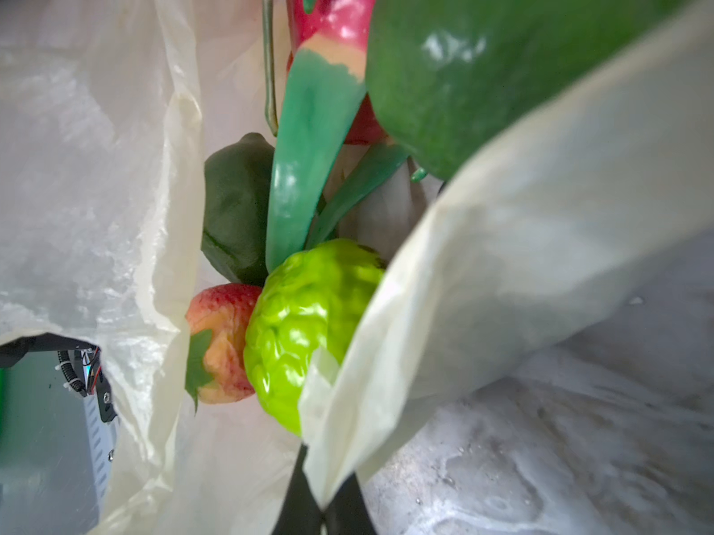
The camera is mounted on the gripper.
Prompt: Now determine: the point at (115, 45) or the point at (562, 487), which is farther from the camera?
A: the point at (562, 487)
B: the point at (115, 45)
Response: A

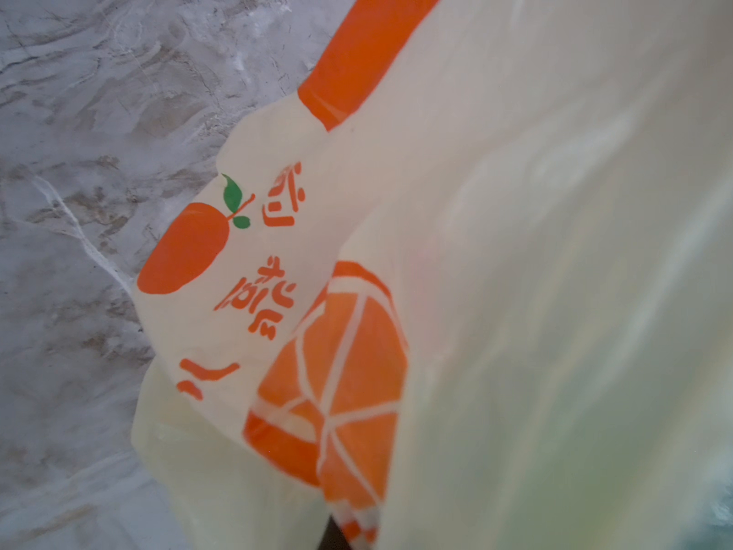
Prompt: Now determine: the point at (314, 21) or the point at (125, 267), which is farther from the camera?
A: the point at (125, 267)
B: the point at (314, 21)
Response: B

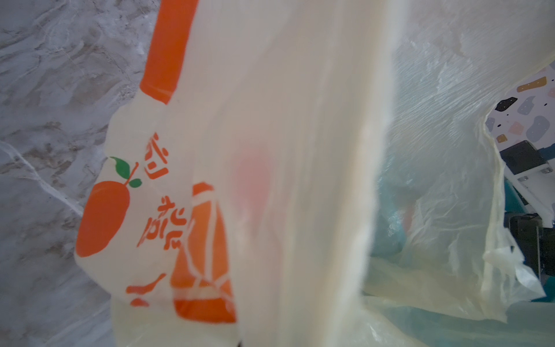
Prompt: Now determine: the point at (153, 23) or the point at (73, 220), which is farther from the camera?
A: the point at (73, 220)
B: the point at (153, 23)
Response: B

